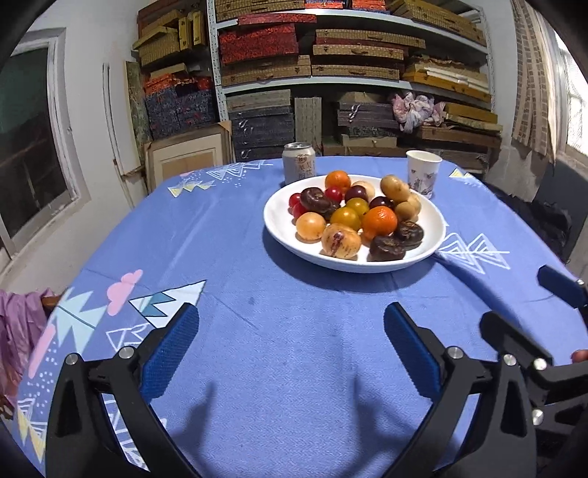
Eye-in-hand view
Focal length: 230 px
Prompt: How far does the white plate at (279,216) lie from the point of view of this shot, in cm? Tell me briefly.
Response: The white plate at (279,216) has a depth from the camera of 32.2 centimetres.

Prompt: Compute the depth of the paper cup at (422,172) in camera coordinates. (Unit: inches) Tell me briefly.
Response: Relative to the camera, the paper cup at (422,172) sits at a depth of 13.9 inches.

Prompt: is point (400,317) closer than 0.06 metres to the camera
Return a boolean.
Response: false

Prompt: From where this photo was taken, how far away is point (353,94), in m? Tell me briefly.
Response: Seen from the camera, point (353,94) lies at a depth of 1.103 metres.

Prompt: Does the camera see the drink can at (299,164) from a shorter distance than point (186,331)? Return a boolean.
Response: false

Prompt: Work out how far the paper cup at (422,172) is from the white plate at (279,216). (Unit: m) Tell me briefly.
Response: Between the paper cup at (422,172) and the white plate at (279,216), the distance is 0.277 metres.

